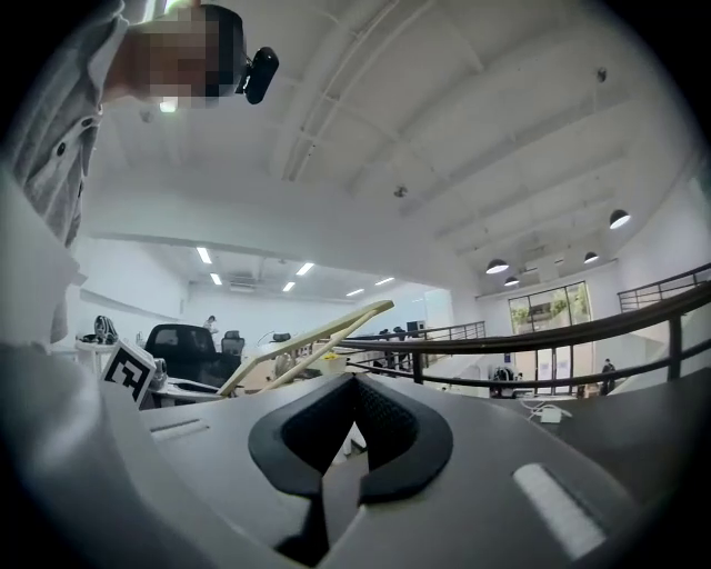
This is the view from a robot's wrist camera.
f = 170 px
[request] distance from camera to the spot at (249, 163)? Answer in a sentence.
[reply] That's 1.95m.
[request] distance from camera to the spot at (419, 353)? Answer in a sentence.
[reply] That's 1.04m.
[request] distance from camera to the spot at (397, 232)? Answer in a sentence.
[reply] That's 3.69m.
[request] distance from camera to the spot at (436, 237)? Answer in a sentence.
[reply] That's 4.59m.
